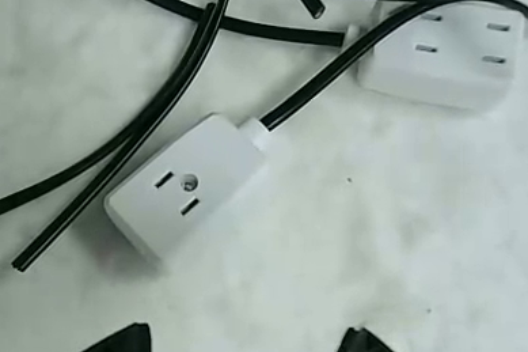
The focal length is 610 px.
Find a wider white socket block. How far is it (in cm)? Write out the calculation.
Pixel: (445, 55)
Endpoints: (382, 40), (515, 62)
Size in pixels = √((515 - 382)² + (62 - 40)²) = 135 px
True size ≈ 4.2 cm
Depth = focal length · true size / size in pixels = 610 · 4.2 / 135 = 19.0 cm
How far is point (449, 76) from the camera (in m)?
0.199
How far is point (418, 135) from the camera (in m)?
0.214
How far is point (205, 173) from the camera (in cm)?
18.7
